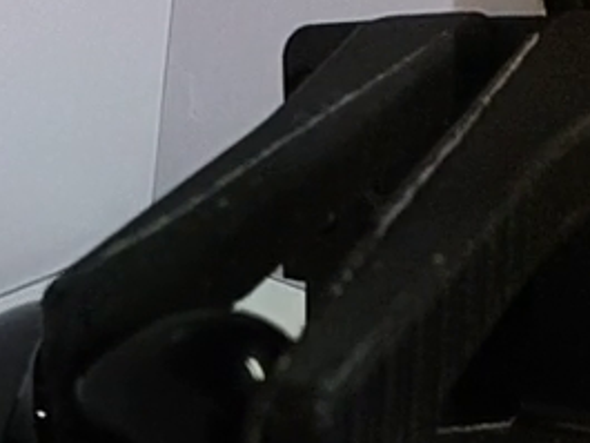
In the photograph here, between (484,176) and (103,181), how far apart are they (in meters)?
0.882

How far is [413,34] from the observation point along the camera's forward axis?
0.100m

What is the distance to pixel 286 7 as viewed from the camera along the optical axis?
870 millimetres

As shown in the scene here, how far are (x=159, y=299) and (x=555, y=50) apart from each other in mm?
54

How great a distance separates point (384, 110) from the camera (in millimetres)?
83

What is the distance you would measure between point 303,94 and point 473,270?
35 mm

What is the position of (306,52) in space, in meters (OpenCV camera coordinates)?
(0.002, -0.028, 0.125)

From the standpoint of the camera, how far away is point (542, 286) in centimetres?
9.3

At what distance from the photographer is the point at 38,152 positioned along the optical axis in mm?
792

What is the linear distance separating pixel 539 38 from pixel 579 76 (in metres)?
0.013

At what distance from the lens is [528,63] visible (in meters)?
0.081

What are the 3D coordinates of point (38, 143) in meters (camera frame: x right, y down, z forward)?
(-0.276, -0.088, 0.789)

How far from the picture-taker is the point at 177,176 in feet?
3.250

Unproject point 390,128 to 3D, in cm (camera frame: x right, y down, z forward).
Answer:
(1.1, -1.0, 8.4)

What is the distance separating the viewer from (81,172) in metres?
0.862

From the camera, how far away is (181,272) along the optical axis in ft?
0.207
